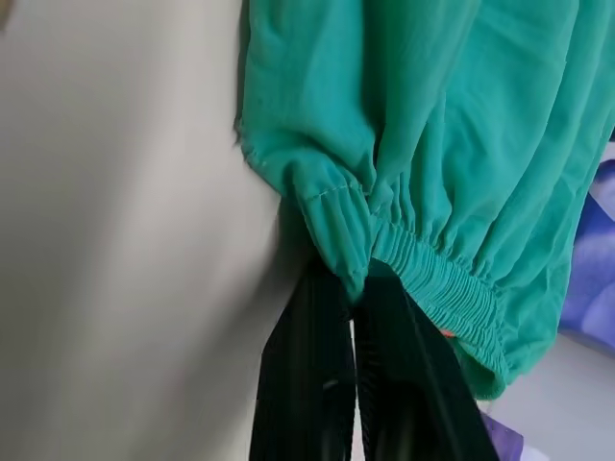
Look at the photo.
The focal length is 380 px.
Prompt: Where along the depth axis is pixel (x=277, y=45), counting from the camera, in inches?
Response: 2.5 inches

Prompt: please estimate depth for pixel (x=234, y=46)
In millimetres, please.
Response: 64 millimetres

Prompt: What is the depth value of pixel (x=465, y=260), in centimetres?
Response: 12.2 centimetres

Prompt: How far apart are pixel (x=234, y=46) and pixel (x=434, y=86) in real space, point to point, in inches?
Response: 1.7 inches

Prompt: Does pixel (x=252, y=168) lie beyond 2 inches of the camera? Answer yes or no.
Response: yes

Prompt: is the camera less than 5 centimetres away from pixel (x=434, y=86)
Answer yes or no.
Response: no

